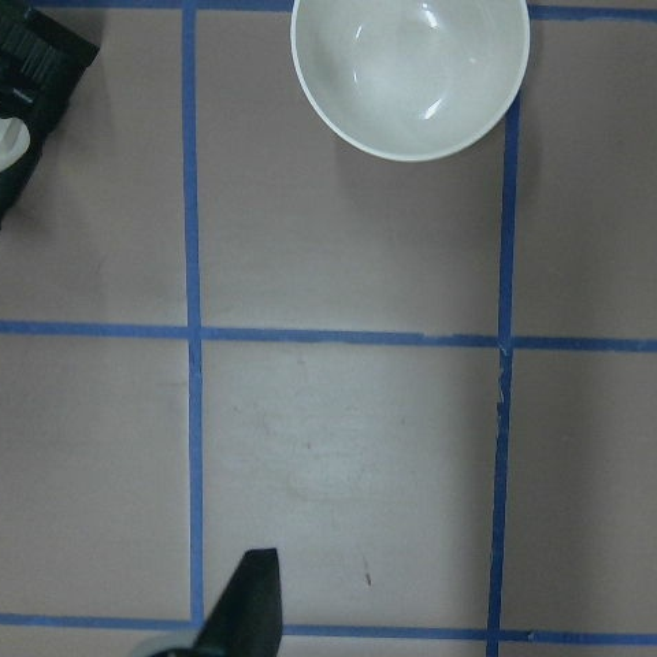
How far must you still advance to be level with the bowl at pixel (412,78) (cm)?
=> about 33.0cm
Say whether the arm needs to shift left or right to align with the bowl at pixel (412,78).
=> left
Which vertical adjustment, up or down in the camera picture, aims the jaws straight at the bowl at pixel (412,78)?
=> up
